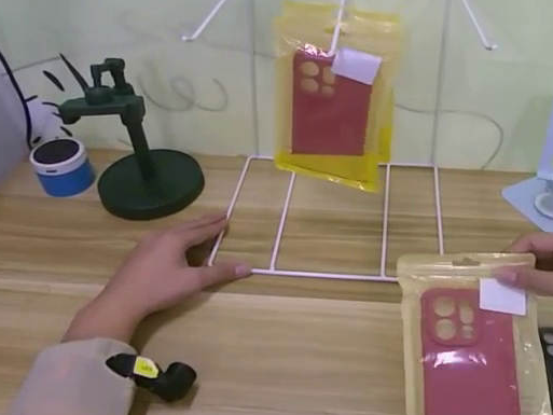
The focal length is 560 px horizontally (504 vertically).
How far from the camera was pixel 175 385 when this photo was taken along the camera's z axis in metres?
0.515

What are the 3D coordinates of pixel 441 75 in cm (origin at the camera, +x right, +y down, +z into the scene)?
(19.8, -17.5, 64.1)

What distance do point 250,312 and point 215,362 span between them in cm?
6.1

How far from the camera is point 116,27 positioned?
657 mm

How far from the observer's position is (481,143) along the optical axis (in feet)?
2.292

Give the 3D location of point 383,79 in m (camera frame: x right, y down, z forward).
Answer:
(0.097, -0.128, 0.488)

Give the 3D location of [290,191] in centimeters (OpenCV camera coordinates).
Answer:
(1.9, -2.3, 72.2)

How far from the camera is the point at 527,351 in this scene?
18.42 inches

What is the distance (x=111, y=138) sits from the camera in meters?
0.807

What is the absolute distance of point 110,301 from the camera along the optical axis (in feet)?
1.801

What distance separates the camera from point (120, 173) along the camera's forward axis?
28.49 inches

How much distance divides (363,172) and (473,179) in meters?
0.223

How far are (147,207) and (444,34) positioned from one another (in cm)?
41.8

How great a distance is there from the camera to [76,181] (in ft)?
2.397

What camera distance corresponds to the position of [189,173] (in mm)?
723
